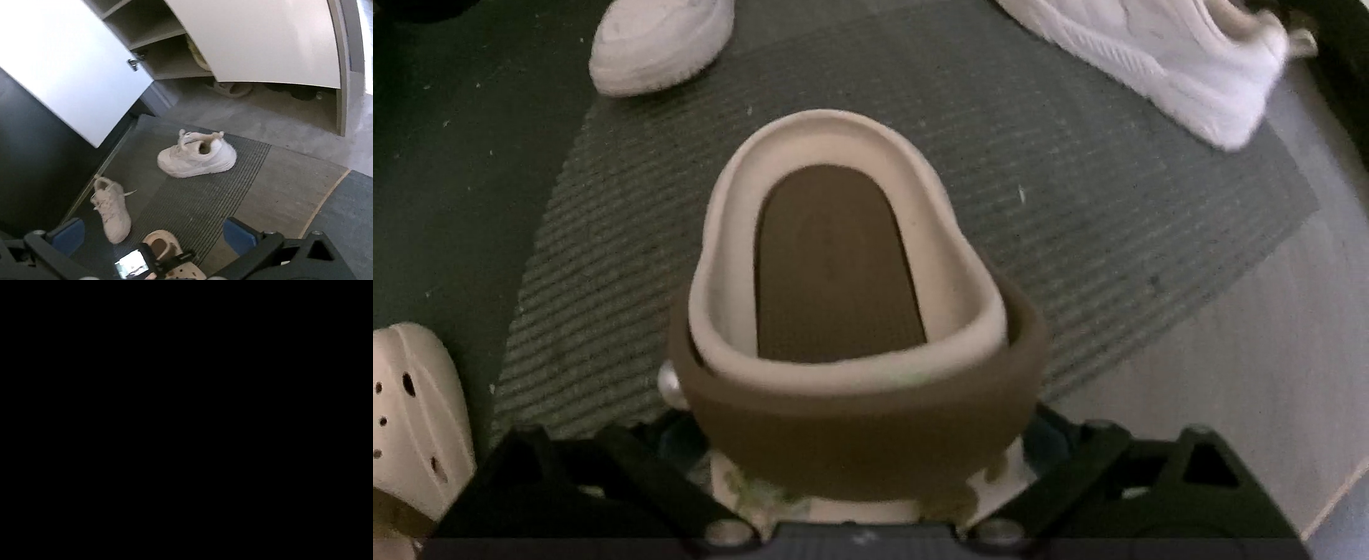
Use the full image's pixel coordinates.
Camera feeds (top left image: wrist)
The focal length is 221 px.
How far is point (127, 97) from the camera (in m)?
0.882
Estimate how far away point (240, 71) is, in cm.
54.1
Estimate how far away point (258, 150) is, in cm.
62.3
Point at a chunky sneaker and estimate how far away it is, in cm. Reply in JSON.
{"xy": [197, 157], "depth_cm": 64.4}
